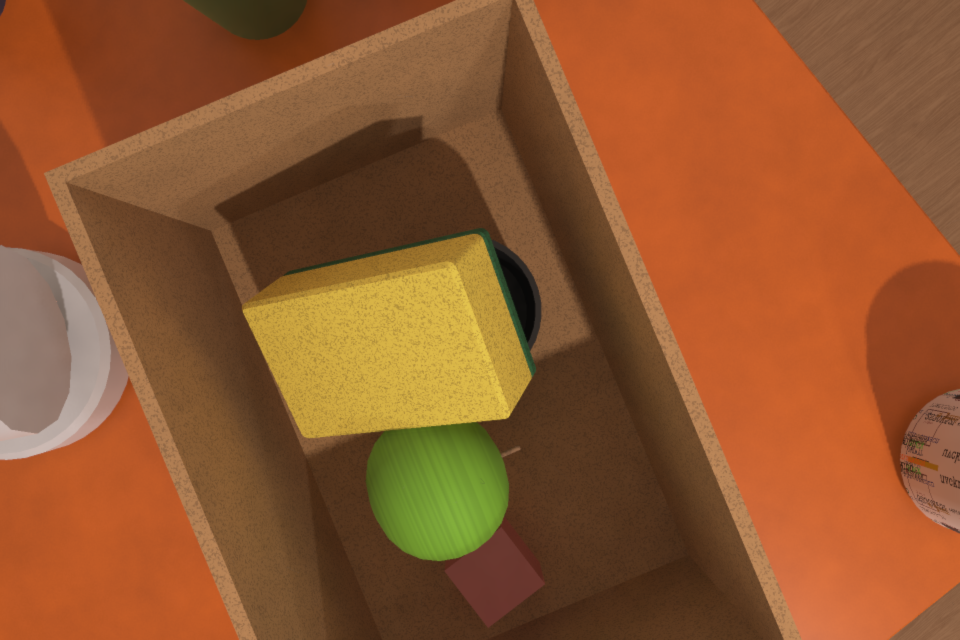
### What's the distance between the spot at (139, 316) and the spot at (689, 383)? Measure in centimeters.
Best guess: 22.1 cm.

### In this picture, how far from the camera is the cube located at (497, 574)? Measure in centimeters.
Around 43.6 cm.

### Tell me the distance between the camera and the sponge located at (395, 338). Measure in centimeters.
Maybe 34.0 cm.

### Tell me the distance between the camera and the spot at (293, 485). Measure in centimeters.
I'd say 43.0 cm.

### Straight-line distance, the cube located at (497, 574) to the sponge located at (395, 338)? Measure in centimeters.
Looks like 16.9 cm.

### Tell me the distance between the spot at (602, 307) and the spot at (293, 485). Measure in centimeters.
19.0 cm or so.

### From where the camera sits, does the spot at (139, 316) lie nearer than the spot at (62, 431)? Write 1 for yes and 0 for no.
1

